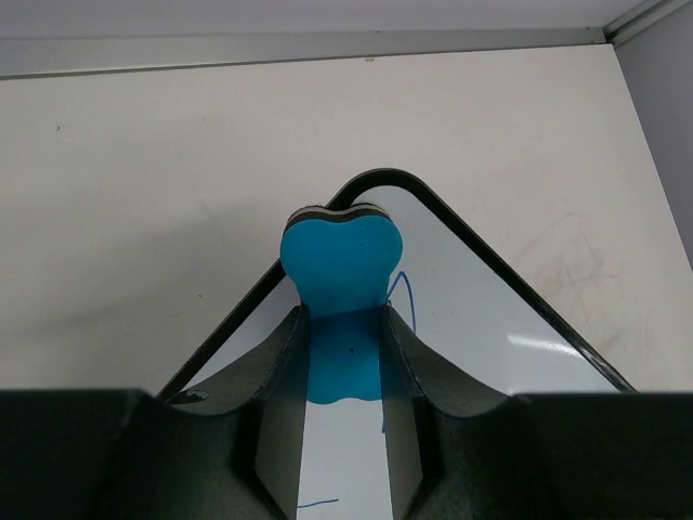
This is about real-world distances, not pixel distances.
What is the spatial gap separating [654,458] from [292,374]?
0.07m

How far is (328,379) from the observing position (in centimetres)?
15.5

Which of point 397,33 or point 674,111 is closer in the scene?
point 397,33

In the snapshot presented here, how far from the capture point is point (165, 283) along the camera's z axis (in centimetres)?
24.9

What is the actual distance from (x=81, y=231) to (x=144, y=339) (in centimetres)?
7.0

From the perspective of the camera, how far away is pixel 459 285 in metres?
0.17

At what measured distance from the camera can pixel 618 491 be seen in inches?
1.17

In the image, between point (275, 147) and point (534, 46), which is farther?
point (534, 46)

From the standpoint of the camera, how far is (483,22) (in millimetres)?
425

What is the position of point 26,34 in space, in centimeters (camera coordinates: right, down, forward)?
(-17.9, -12.9, 23.4)

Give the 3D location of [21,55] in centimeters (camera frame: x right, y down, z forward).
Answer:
(-18.3, -11.8, 23.5)

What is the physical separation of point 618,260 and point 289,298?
0.46 meters

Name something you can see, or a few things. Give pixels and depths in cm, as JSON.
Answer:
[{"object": "whiteboard", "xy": [487, 314], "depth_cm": 17.7}, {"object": "blue eraser", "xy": [341, 271], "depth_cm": 14.1}]

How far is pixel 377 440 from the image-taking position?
0.20 metres

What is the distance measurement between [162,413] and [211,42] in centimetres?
31.5

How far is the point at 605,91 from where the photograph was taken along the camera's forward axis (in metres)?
0.53

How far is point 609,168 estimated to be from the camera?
0.50 metres
